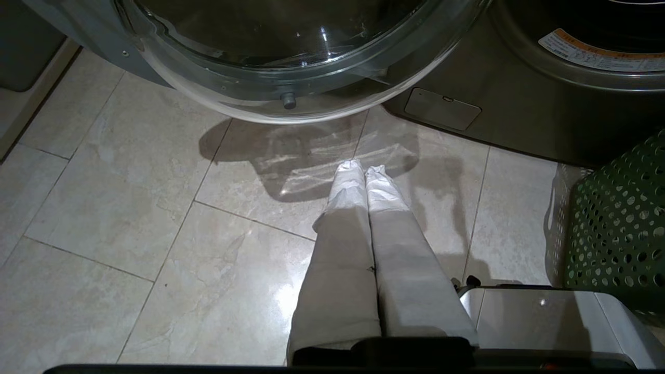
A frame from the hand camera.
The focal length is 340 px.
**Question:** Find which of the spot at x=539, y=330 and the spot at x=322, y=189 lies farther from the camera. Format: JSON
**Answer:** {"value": "spot at x=322, y=189"}

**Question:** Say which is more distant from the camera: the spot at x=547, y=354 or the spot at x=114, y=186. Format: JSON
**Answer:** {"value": "spot at x=114, y=186"}

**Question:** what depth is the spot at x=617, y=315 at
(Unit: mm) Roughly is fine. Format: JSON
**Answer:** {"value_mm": 538}

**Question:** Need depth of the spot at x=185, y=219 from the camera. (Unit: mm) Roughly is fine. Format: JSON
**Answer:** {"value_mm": 836}

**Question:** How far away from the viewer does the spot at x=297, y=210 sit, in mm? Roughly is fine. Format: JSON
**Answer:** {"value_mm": 850}

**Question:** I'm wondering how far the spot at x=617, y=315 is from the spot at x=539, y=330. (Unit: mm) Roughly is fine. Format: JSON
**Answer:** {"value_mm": 136}

